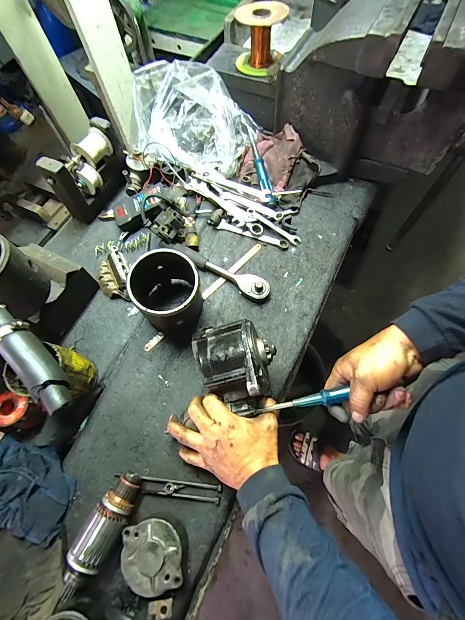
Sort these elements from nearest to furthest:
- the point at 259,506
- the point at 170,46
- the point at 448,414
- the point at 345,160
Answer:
1. the point at 448,414
2. the point at 259,506
3. the point at 345,160
4. the point at 170,46

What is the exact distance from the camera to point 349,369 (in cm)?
36.2

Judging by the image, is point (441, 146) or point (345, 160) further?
point (345, 160)

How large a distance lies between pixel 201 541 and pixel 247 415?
0.191 metres

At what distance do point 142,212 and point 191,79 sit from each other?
32.8 cm

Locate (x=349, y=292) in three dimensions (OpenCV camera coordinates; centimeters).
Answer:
(59.1, -8.9, 138.9)

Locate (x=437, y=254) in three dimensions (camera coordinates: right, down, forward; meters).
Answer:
(1.086, -0.294, 1.456)

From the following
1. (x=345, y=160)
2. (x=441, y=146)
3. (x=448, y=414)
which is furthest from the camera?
(x=345, y=160)

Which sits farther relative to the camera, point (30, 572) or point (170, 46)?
point (170, 46)

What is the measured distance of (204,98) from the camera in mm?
580

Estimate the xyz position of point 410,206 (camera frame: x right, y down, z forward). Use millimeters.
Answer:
(833, -484, 1286)

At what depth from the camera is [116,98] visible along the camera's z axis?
730mm

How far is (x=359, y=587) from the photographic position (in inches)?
9.89

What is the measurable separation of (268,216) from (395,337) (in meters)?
0.352

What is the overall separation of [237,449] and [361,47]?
1.968ft

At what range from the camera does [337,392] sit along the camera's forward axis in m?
0.370

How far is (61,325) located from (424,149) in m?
0.747

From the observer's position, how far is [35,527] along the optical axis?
0.387 meters

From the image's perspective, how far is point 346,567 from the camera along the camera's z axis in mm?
265

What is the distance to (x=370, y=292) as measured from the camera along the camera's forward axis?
1383 millimetres

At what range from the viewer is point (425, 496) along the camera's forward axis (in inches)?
11.32

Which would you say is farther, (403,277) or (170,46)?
(403,277)

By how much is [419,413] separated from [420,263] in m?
1.354
